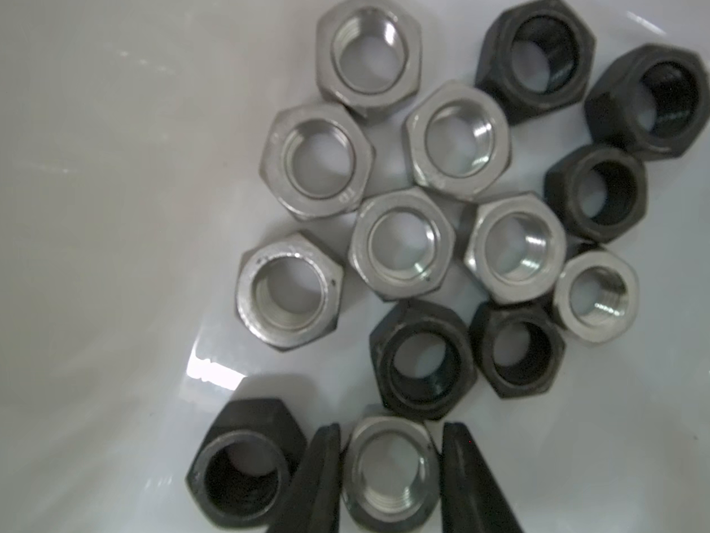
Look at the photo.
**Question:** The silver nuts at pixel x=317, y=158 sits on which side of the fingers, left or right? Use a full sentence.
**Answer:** For alignment with the silver nuts at pixel x=317, y=158, the direction of travel is left.

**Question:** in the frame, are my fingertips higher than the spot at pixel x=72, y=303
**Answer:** No.

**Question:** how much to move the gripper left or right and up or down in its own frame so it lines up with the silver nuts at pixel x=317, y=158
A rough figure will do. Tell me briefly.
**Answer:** Move 2 cm to the left and 6 cm up.

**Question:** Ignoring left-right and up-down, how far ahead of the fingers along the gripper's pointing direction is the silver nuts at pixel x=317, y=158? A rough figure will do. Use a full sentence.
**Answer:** Along the gripper's pointing direction, the silver nuts at pixel x=317, y=158 lies ahead of the fingertips by 3 cm.

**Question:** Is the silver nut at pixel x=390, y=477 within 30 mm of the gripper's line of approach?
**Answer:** Yes.

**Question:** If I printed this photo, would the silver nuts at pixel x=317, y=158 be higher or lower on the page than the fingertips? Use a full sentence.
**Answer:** The silver nuts at pixel x=317, y=158 is higher in the photo.

